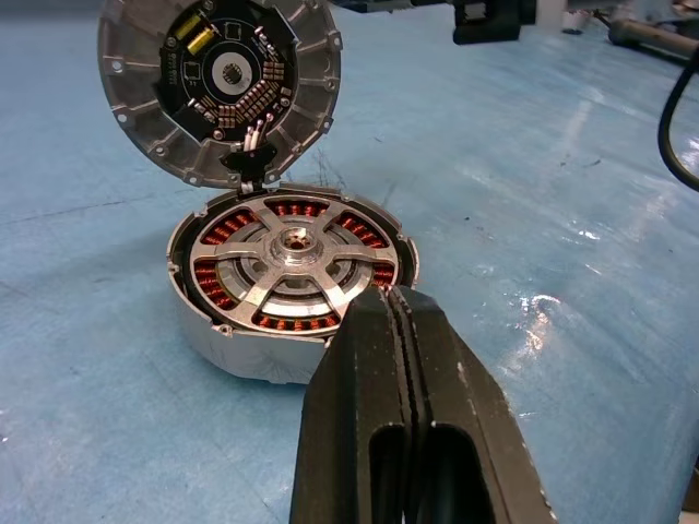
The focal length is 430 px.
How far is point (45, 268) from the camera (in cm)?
17.9
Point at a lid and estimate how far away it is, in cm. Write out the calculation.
Position in the image: (222, 87)
Endpoints: (107, 95), (336, 95)
Apparent size = 336 - 107 = 229 px
True size ≈ 9.0 cm
Depth = focal length × true size / apparent size = 430 × 9.0 / 229 = 16.9 cm
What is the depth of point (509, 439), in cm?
6.0
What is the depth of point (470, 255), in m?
0.237
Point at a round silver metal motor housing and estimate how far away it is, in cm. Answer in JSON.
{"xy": [270, 264], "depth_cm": 16.3}
